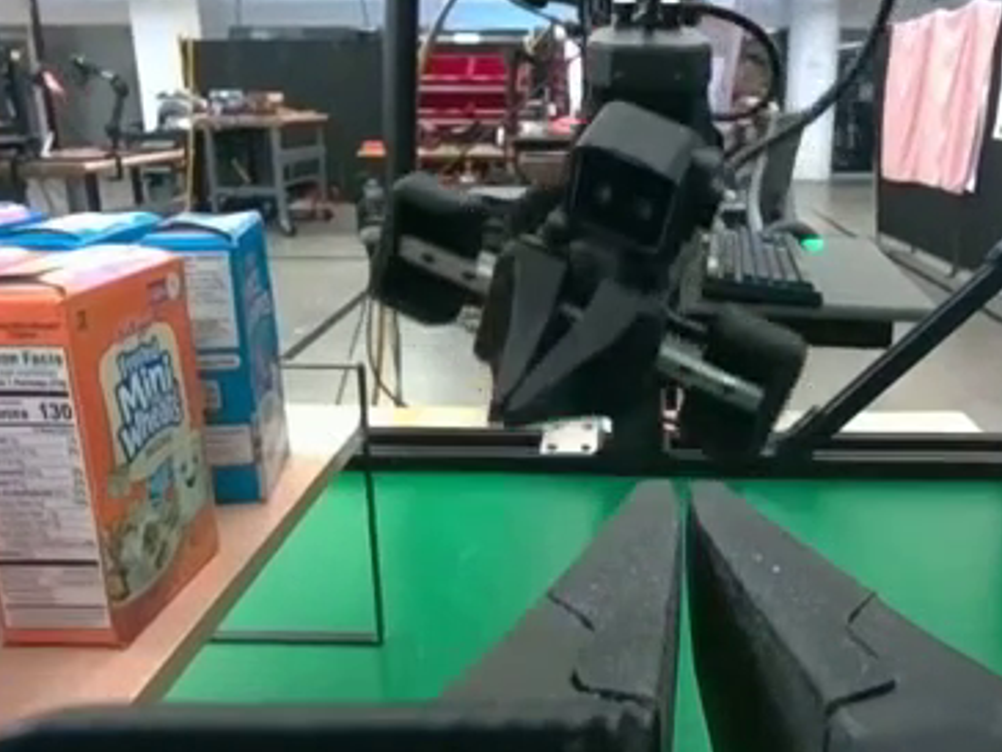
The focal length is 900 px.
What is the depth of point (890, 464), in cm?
79.1
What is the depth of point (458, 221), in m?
0.366
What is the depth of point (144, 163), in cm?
481.0
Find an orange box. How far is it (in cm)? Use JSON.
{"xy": [70, 337], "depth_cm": 27.5}
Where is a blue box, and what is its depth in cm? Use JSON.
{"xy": [216, 241], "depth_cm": 36.9}
